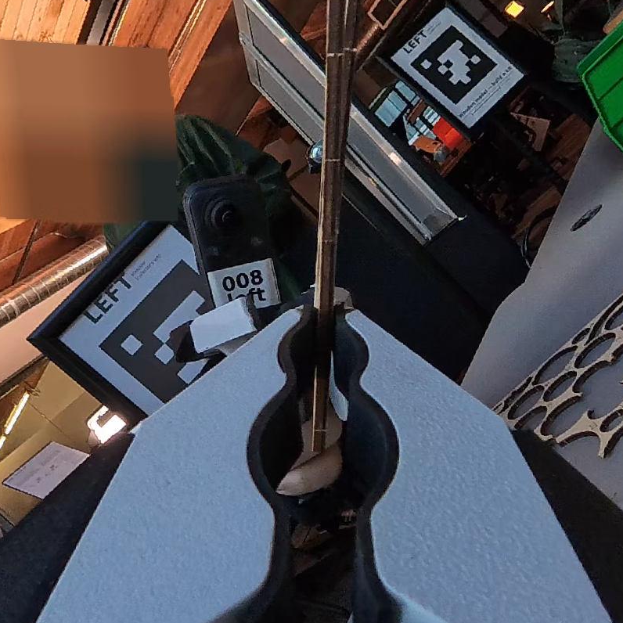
depth at point (100,621):
6.6 centimetres
depth to point (51,595):
7.0 centimetres
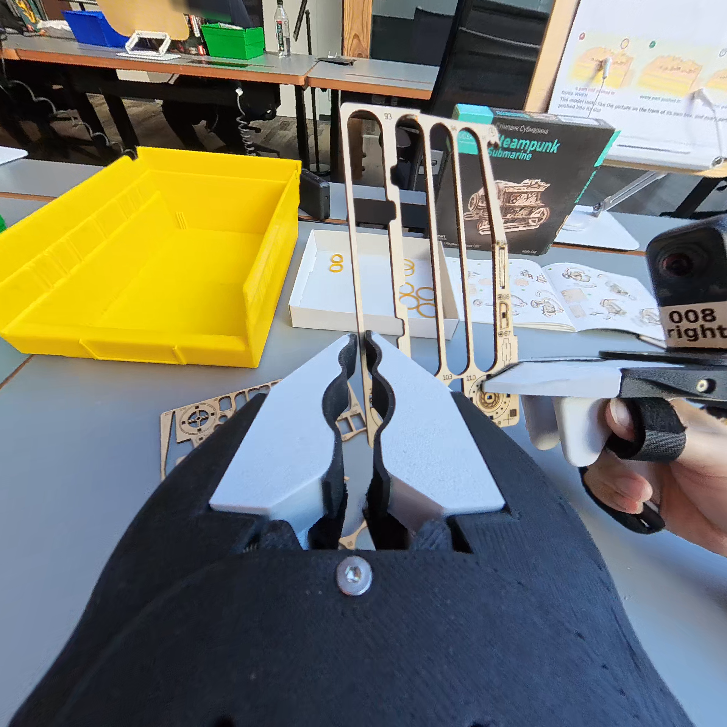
depth at point (35,326):
25.5 centimetres
depth to point (371,422):
15.7 centimetres
